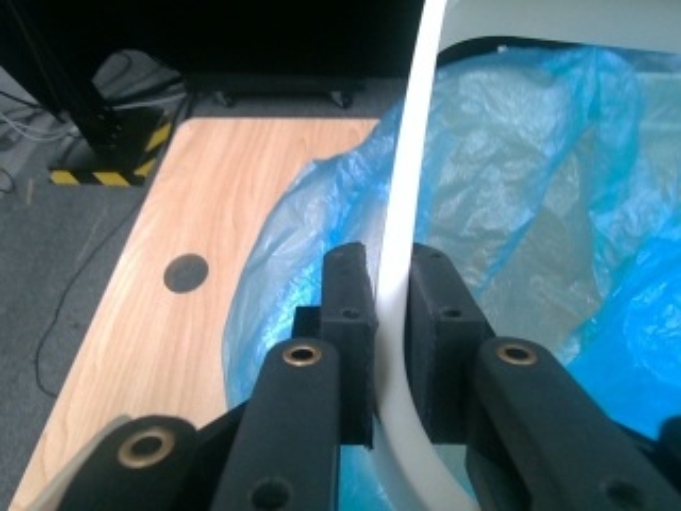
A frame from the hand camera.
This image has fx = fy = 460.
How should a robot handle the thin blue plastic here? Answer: It should pinch a fold of it gently and lift slowly, so that the plastic doesn't tear or snag.
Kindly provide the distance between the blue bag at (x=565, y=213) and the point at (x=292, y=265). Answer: about 11 centimeters
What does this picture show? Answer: A black two-fingered gripper holds a curved white strip, with a wooden table and thin blue plastic behind it.
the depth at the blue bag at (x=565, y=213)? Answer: about 18 centimeters
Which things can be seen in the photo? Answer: A black gripper, a curved white strip, translucent blue plastic, a light wooden tabletop, cables, and a stand base with yellow and black stripes are in view.
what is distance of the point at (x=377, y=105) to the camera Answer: about 143 centimeters
